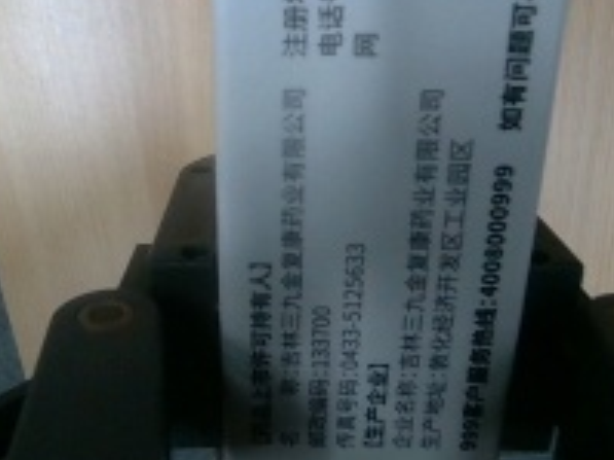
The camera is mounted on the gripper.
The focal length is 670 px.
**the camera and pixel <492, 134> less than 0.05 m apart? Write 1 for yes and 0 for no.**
0

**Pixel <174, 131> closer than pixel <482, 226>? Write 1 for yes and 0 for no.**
0

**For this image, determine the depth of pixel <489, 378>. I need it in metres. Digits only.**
0.077

